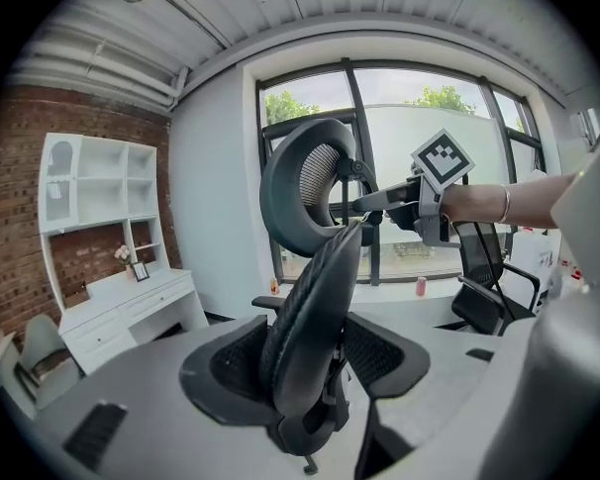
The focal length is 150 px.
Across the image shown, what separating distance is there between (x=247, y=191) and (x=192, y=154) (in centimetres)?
85.1

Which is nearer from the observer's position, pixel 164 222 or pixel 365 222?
pixel 365 222

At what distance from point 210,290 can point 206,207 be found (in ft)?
2.94

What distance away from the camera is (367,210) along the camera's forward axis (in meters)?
0.23

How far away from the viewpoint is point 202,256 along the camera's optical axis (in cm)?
141.3

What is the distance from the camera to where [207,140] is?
3.802 feet

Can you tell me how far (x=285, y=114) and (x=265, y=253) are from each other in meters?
1.41

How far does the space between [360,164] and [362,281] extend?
50.52 inches

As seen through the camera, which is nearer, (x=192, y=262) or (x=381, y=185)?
(x=381, y=185)

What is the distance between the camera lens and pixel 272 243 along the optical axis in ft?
4.76

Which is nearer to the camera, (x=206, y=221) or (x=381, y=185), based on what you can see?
(x=381, y=185)

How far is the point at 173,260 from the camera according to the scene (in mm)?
1471

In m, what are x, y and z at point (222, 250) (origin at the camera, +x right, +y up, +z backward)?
(-0.725, -0.101, -1.312)

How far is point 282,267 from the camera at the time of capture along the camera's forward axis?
155.4 centimetres

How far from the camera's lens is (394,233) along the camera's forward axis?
46.87 inches

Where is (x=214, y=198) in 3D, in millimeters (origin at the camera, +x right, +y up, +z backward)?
(-777, 378, -1236)

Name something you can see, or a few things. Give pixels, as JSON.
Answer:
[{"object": "backrest", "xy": [312, 317]}]

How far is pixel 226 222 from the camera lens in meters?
1.24
